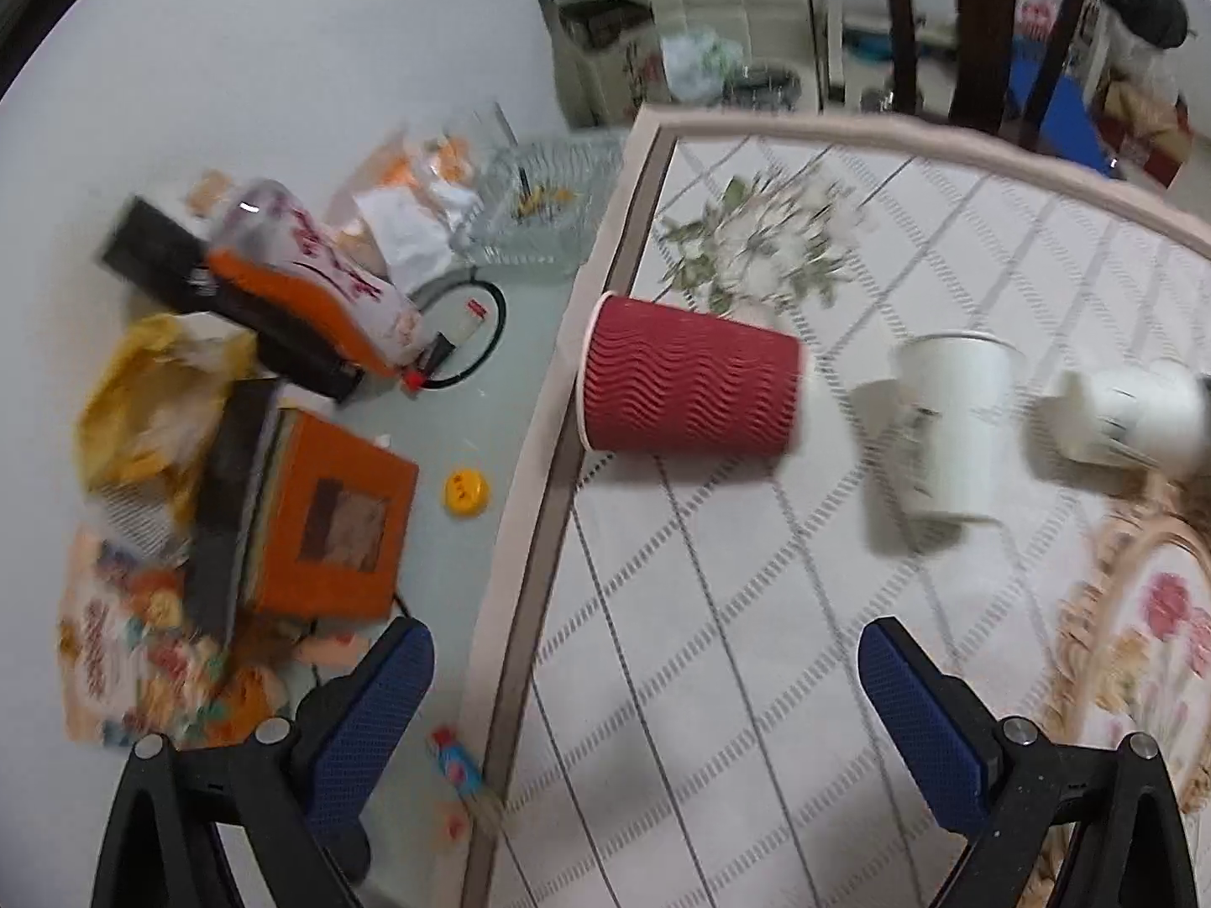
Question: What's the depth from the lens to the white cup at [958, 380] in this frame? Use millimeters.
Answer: 258 mm.

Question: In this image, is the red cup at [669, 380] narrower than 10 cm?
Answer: Yes.

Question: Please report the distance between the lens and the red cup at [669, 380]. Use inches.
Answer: 11.7 in.

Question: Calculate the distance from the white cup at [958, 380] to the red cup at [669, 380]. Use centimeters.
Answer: 17.3 cm.

